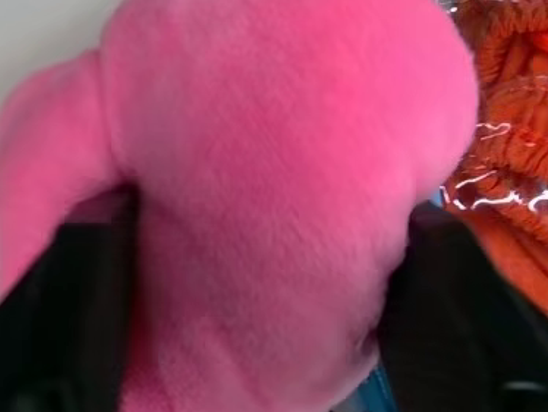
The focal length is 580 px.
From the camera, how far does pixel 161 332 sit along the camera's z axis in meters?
0.086

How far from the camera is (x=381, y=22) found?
7.9 cm

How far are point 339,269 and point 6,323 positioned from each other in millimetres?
41

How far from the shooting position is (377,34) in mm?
78

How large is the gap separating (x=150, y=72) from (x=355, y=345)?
0.156 feet

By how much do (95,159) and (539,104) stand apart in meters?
0.111

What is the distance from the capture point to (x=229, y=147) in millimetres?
77

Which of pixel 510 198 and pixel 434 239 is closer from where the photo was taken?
pixel 434 239

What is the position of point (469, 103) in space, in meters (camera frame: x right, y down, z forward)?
(0.029, -0.015, 0.089)

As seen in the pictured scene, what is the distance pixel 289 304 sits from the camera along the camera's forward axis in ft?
0.253

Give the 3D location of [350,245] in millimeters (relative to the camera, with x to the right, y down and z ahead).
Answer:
(9, 5, 74)

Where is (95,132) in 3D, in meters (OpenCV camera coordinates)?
(-0.028, -0.012, 0.088)

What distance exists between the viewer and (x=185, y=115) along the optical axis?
0.079 meters

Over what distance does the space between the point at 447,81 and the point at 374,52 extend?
1.3 centimetres

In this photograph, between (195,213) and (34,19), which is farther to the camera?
(34,19)

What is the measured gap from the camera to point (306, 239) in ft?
0.245

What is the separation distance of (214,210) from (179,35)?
0.082ft

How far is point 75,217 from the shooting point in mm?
77

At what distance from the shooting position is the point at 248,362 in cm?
8.1
